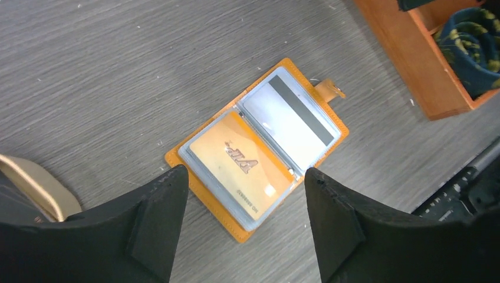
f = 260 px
longest extent of the gold card seen at (232,150) ... 86 mm
the gold card seen at (232,150) aperture needed ... 54 mm
range the card holder seen at (269,137) to the gold card seen at (232,150) ... 39 mm
distance from camera to the gold card seen at (232,150) ... 223 mm
